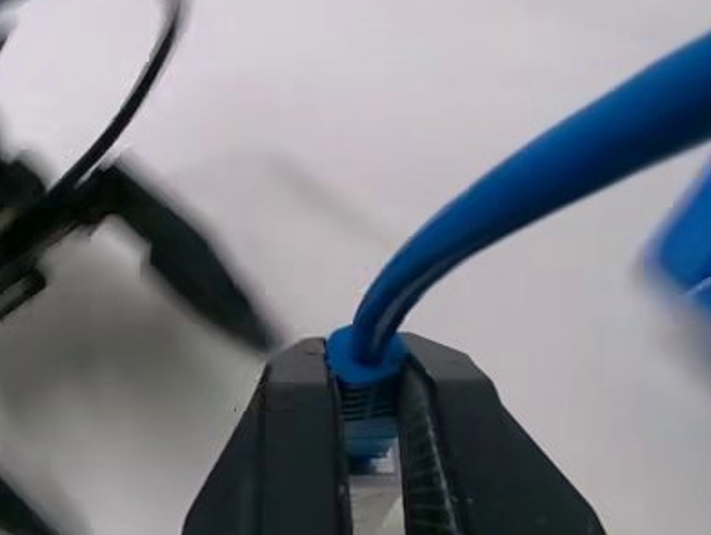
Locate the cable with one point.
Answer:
(584, 131)

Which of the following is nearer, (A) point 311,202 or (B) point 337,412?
(B) point 337,412

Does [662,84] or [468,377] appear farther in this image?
[468,377]

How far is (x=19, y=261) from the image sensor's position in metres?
0.189

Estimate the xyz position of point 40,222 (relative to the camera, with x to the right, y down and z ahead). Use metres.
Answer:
(-0.088, -0.013, 0.193)

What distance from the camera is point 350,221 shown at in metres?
0.257

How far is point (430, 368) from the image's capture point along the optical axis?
0.083 meters

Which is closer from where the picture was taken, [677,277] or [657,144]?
[657,144]

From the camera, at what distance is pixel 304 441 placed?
69mm

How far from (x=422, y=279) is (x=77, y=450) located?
0.534ft

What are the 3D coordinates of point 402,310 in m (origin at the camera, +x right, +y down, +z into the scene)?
(0.005, 0.004, 0.074)

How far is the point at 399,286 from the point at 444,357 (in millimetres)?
19

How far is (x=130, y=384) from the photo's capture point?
0.212m

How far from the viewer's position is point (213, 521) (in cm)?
6.3

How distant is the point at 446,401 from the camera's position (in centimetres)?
7.7

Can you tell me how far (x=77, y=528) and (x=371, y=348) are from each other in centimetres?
13.3

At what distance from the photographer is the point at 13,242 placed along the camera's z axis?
187mm
